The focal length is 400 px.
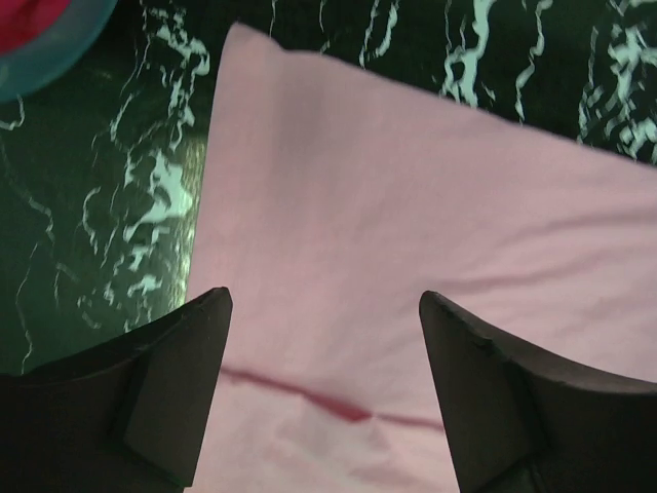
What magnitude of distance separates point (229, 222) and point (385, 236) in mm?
99

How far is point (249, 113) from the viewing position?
0.229 meters

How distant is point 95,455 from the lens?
0.067 m

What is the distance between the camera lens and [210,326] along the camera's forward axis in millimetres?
125

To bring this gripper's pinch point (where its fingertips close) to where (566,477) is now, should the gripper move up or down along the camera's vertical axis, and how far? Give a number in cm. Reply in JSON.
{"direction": "down", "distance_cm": 1.7}

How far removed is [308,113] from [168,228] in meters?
0.109

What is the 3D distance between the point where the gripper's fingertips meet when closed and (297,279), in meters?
0.116

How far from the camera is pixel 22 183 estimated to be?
22.7cm

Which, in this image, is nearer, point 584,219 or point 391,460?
point 584,219

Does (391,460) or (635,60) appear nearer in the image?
(635,60)

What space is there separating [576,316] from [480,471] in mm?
250

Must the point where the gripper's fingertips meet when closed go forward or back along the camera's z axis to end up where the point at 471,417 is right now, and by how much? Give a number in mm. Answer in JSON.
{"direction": "back", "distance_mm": 52}

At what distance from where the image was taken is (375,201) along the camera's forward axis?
0.252 m

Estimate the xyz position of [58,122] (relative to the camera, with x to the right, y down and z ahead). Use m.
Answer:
(-0.151, -0.071, 0.220)

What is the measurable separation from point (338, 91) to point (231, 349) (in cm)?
18.1

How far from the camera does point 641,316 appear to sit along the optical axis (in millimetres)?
299

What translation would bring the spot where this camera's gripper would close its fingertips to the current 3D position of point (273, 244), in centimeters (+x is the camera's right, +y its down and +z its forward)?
(-3.4, -2.3, 10.5)

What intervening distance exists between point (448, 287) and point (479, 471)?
0.191 metres

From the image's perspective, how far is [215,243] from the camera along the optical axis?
0.821 ft

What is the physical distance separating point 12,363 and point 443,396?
28.3cm

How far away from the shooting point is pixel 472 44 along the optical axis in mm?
229

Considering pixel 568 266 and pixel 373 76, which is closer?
pixel 373 76

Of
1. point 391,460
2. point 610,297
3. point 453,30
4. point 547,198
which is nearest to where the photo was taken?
point 453,30

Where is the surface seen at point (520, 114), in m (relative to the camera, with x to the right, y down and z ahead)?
(0.118, -0.084, 0.245)

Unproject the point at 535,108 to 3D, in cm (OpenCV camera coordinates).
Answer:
(12.7, -8.7, 24.4)

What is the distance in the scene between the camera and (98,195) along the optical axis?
0.234m

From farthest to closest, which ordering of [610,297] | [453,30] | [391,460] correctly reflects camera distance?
1. [391,460]
2. [610,297]
3. [453,30]
